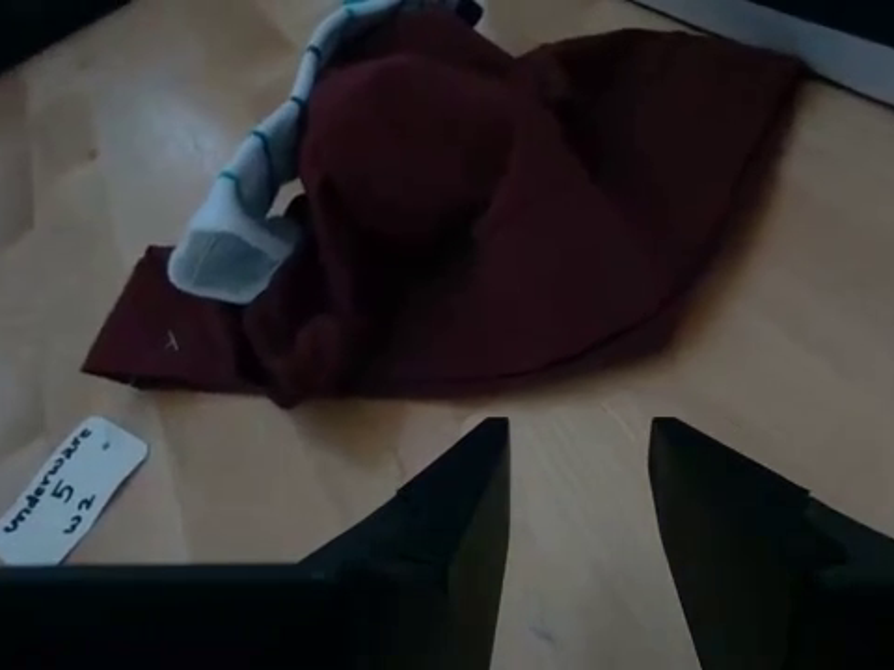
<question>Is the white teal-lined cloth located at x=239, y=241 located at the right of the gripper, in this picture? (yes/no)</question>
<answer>no</answer>
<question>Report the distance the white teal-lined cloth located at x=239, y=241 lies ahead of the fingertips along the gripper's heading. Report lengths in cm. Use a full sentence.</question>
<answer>The remaining forward travel before the fingers are even with the white teal-lined cloth located at x=239, y=241 is 8.5 centimeters.</answer>
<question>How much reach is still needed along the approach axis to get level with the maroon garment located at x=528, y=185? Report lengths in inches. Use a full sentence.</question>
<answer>The remaining forward travel before the fingers are even with the maroon garment located at x=528, y=185 is 3.4 inches.</answer>
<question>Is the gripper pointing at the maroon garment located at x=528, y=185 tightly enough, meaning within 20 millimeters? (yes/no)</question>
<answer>no</answer>
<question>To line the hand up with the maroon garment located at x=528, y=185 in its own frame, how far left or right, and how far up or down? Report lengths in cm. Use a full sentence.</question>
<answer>Aligning the claw with the maroon garment located at x=528, y=185 in the gripper frame takes 1.0 centimeters left and 3.5 centimeters up.</answer>
